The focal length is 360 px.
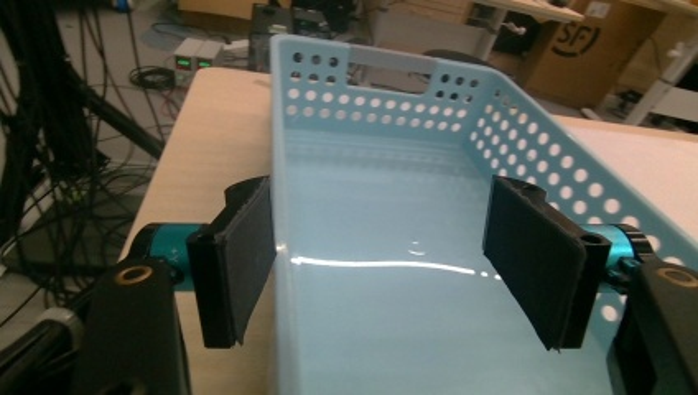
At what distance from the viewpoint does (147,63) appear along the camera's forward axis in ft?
5.777

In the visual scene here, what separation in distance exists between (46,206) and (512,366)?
3.536ft

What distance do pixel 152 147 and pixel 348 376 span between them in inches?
43.56

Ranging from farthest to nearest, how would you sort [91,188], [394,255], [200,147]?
[91,188] → [200,147] → [394,255]

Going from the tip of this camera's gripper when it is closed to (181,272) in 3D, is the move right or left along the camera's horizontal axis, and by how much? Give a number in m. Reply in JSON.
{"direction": "left", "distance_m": 0.046}

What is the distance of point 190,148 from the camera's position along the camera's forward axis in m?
0.318

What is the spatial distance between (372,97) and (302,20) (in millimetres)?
1411

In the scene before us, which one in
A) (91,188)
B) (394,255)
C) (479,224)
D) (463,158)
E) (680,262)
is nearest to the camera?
(680,262)

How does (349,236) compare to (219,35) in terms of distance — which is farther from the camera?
(219,35)

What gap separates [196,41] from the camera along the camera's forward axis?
5.440ft

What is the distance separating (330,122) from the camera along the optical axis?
338 mm

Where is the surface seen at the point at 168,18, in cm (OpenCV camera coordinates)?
(-113.6, -112.4, 223.2)

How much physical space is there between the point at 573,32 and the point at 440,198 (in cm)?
256.1

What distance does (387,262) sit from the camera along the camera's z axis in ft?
0.807

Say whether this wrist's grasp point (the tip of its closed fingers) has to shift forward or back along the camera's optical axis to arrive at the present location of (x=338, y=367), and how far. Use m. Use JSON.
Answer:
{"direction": "forward", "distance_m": 0.073}

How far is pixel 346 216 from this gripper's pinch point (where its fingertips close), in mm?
158

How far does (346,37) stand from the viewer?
8.483ft

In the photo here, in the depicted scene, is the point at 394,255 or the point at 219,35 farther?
the point at 219,35

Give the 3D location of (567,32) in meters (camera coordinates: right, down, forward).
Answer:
(1.376, -1.045, 2.238)

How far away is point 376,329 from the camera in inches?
8.12

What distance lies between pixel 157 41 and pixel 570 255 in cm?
236.4

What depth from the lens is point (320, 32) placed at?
1573mm

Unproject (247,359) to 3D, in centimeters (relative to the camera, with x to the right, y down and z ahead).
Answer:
(-5.5, 8.8, 19.3)

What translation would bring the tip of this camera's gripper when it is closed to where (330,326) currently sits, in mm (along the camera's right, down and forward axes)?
(-20, 66, 89)

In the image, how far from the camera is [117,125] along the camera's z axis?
3.378ft

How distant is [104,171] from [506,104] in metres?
1.096

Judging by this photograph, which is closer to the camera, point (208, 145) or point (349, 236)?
point (349, 236)
